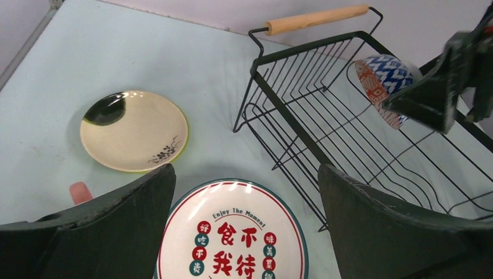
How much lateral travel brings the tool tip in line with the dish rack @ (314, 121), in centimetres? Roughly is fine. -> right: 14
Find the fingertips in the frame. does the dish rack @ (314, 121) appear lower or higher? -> higher
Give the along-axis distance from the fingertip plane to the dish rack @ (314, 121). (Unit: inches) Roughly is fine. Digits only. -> 11
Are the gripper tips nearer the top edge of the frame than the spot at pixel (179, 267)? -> yes
